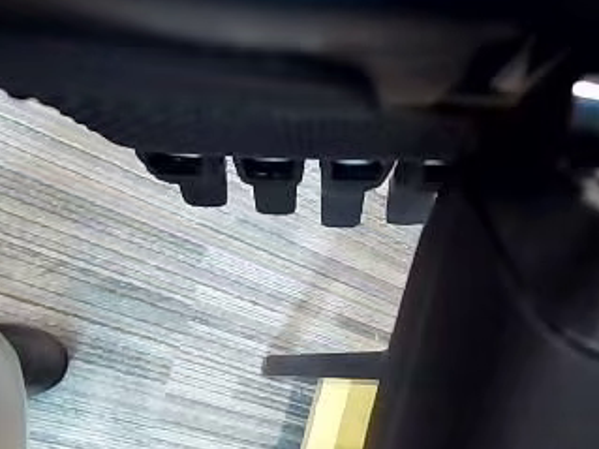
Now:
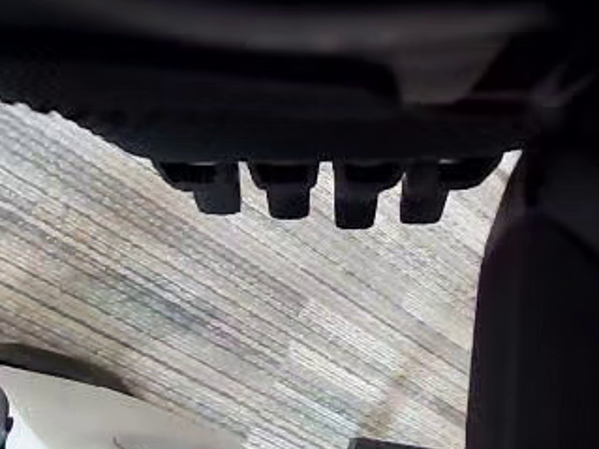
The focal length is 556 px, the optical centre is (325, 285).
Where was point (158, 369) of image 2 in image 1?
[83, 324]
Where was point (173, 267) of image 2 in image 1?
[81, 239]
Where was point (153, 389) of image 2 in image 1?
[82, 341]
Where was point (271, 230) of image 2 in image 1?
[163, 194]
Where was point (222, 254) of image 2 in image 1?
[123, 221]
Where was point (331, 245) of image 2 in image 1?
hidden
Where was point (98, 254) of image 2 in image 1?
[13, 239]
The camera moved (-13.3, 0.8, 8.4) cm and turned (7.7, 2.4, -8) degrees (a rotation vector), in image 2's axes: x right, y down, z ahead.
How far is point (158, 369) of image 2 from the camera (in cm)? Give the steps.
In image 1: (83, 324)
Lens distortion: small
With the camera's turn undone = (83, 324) rotated by (-7.7, -2.4, 8) degrees = (42, 364)
Parallax in x = 42 - 158 = -116 px
Pixels from centre = 42 - 325 = -283 px
Depth = (focal length × move right - pixels from centre × move ahead) / parallax = (556 × (-13.3) - (-283) × 8.4) / (-116) = (-7394.8 - (-2377.2)) / (-116) = -5017.6 / (-116) = 43.3 cm
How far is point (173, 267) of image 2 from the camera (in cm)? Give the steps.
In image 1: (81, 239)
Lens distortion: small
With the camera's turn undone = (81, 239) rotated by (-7.7, -2.4, 8) degrees = (58, 278)
Parallax in x = 58 - 173 = -115 px
Pixels from centre = 58 - 325 = -267 px
Depth = (focal length × move right - pixels from centre × move ahead) / parallax = (556 × (-13.3) - (-267) × 8.4) / (-115) = (-7394.8 - (-2242.8)) / (-115) = -5152 / (-115) = 44.8 cm
